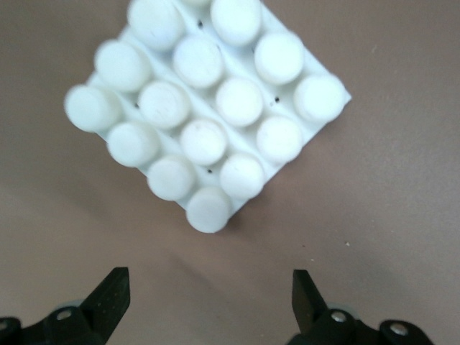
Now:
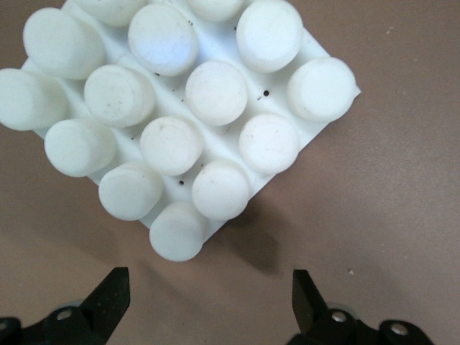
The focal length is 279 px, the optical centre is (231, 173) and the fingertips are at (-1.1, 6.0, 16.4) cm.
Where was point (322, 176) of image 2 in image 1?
[322, 165]
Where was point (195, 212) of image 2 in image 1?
[222, 194]
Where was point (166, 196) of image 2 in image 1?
[198, 182]
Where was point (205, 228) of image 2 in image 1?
[230, 205]
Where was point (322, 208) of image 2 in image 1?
[322, 191]
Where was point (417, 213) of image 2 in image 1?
[400, 195]
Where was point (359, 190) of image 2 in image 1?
[352, 176]
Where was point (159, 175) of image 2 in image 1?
[193, 165]
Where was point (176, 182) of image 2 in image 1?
[206, 171]
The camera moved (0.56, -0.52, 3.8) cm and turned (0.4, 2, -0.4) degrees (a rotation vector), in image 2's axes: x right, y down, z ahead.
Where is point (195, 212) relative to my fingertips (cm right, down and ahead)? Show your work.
In image 1: (222, 194)
Lens distortion: small
Without the rotation = (222, 194) rotated by (-0.4, -2, 0.4) degrees = (212, 196)
Shift in x = 212 - 195 = 17 px
Pixels from centre = 212 - 231 = -19 px
Depth = (focal length * move right - pixels from centre * move ahead) / shift = (279 * 0.56 - (-19) * 3.8) / 17 = (156.24 - (-72.2)) / 17 = 228.44 / 17 = 13.4 cm
Right of the camera = (x - centre x) * depth / focal length = (195 - 231) * 13.4 / 279 = -1.7 cm
Down from the camera = (y - centre y) * depth / focal length = (212 - 173) * 13.4 / 279 = 1.9 cm
From the fingertips = (right, down, depth) - fingertips = (-1.7, 1.9, 13.4) - (-1.1, 6.0, 16.4) = (-0.6, -4.1, -3.0) cm
Would closing now pinch that exact spot? no
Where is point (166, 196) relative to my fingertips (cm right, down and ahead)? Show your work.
In image 1: (198, 182)
Lens distortion: small
Without the rotation = (198, 182) rotated by (-0.4, -2, 0.4) degrees = (188, 184)
Shift in x = 188 - 166 = 22 px
Pixels from centre = 188 - 231 = -43 px
Depth = (focal length * move right - pixels from centre * move ahead) / shift = (279 * 0.56 - (-43) * 3.8) / 22 = (156.24 - (-163.4)) / 22 = 319.64 / 22 = 14.5 cm
Right of the camera = (x - centre x) * depth / focal length = (166 - 231) * 14.5 / 279 = -3.4 cm
Down from the camera = (y - centre y) * depth / focal length = (196 - 173) * 14.5 / 279 = 1.2 cm
From the fingertips = (right, down, depth) - fingertips = (-3.4, 1.2, 14.5) - (-1.1, 6.0, 16.4) = (-2.3, -4.8, -1.9) cm
Would closing now pinch that exact spot? no
